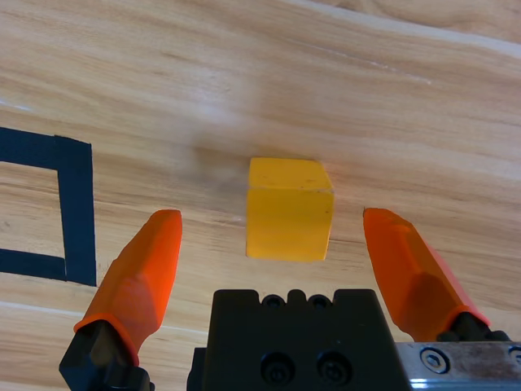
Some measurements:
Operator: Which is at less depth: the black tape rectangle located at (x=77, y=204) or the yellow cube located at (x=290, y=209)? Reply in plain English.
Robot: Between the black tape rectangle located at (x=77, y=204) and the yellow cube located at (x=290, y=209), the one more in the foreground is the yellow cube.
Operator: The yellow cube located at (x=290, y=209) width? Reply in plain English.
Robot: The width of the yellow cube located at (x=290, y=209) is 3.9 centimetres.
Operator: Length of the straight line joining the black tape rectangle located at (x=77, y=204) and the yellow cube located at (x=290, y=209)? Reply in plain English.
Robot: The real-world distance between the black tape rectangle located at (x=77, y=204) and the yellow cube located at (x=290, y=209) is approximately 13.1 centimetres.
